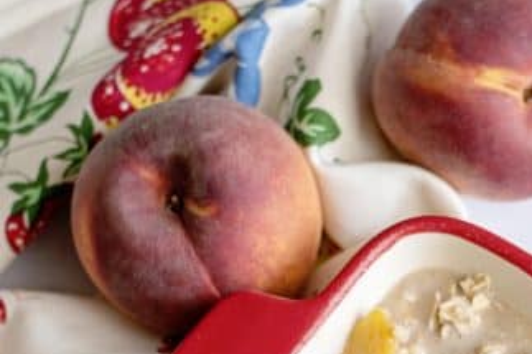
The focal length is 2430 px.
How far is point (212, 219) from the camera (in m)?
0.806
